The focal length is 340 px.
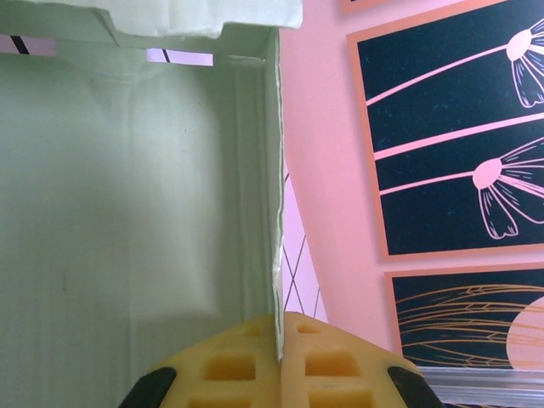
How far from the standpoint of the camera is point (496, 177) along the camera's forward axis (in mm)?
427

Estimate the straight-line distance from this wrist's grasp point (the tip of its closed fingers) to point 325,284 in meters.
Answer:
0.489

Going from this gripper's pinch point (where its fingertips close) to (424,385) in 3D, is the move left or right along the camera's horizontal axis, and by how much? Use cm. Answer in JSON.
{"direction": "right", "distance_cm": 2.4}

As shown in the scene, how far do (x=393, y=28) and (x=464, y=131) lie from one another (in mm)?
152

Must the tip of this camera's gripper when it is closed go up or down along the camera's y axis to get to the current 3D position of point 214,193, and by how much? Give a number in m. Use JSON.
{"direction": "up", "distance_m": 0.040}

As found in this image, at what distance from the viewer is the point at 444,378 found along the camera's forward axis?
1.946 feet

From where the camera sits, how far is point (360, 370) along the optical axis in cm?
6.3

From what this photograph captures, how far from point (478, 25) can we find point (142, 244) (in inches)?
16.40

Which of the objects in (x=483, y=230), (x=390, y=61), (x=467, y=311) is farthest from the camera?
(x=467, y=311)

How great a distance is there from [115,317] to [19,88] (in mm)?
94

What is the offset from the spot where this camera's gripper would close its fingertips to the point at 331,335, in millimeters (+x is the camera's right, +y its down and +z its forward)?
(11, -6, -17)

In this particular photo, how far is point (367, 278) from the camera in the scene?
54.5cm

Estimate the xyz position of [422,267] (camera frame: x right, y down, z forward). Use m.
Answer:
(0.232, 0.092, 0.514)

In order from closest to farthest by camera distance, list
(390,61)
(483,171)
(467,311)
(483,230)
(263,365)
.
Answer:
(263,365)
(390,61)
(483,171)
(483,230)
(467,311)

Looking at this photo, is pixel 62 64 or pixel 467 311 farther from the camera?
pixel 467 311

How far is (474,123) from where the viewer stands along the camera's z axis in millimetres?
405

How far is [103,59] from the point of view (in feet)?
0.439

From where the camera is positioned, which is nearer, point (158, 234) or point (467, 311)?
point (158, 234)

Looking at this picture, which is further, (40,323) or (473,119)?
(473,119)

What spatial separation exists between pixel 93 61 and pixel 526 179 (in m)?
0.488

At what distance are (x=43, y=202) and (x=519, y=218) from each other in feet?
1.726

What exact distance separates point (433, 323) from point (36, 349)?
583mm

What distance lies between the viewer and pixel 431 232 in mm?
484

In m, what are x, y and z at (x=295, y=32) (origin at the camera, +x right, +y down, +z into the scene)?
(0.028, -0.210, 0.402)

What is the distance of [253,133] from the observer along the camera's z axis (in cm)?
13.9

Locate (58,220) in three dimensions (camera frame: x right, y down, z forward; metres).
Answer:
(-0.080, 0.005, 0.124)

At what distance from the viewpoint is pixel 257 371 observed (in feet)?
0.210
